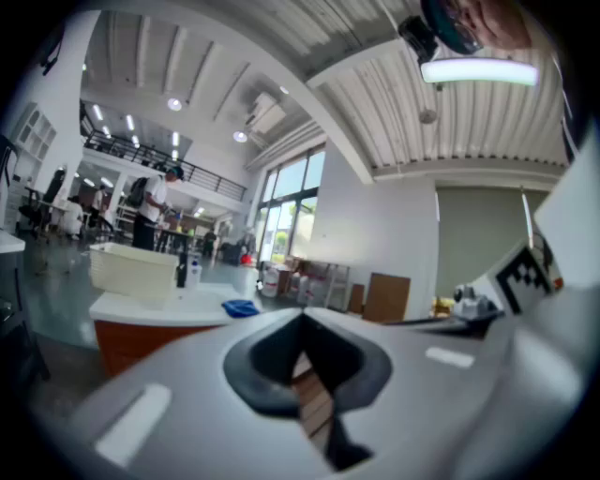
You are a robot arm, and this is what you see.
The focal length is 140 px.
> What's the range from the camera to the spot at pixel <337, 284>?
6.4 feet
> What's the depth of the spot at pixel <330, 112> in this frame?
4.1 feet
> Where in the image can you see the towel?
<240, 307>
